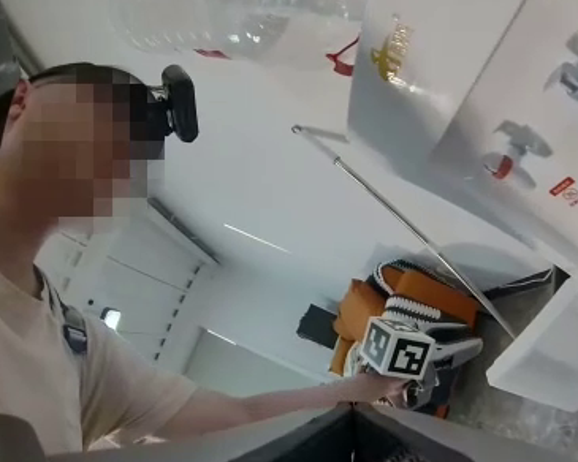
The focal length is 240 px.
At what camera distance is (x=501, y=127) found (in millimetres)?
187

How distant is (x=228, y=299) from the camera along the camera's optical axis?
352.5cm

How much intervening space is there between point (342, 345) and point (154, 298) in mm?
2481

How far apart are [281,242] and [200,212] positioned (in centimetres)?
80.3

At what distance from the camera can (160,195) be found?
2224 millimetres

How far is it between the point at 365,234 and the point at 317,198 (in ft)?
0.923

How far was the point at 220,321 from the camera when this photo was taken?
3.439 metres

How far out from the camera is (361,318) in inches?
44.78

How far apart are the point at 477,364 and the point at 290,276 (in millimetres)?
2069

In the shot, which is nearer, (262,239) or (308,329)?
(262,239)

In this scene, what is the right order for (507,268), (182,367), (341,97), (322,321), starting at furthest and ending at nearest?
(182,367)
(322,321)
(507,268)
(341,97)

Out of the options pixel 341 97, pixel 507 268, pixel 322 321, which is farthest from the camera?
pixel 322 321

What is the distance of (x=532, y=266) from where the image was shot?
570 millimetres

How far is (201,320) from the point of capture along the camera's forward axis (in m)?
3.517

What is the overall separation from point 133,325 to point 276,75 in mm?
3241

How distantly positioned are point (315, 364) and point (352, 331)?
1967 millimetres

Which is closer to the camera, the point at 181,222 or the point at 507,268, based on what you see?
the point at 507,268

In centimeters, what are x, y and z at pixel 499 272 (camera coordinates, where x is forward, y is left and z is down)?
(71.7, -83.7, 13.2)

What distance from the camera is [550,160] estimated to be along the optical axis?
16.7 centimetres

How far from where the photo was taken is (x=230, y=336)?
3.328m

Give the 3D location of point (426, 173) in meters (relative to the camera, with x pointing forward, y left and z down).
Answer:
(0.259, -0.159, -0.076)

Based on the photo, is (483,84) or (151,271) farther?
(151,271)

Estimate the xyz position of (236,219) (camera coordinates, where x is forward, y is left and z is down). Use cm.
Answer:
(180.6, 37.9, -9.0)
